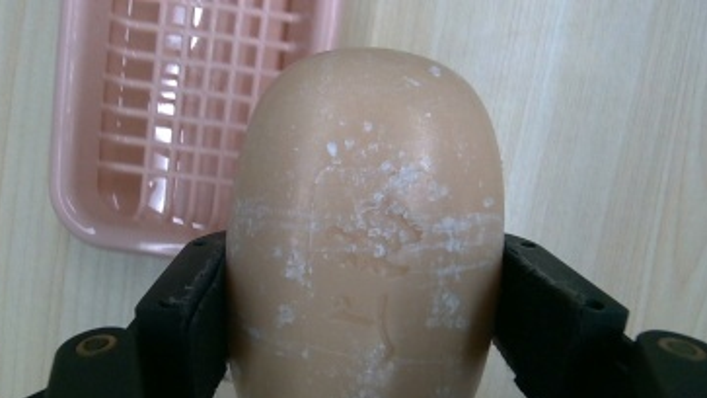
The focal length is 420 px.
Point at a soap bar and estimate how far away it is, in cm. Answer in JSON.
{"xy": [365, 238], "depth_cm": 7.2}
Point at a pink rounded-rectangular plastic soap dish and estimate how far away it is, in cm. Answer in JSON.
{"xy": [170, 63], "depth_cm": 15.5}
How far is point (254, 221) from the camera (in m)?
0.077
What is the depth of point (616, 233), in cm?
16.8
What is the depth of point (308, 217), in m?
0.073
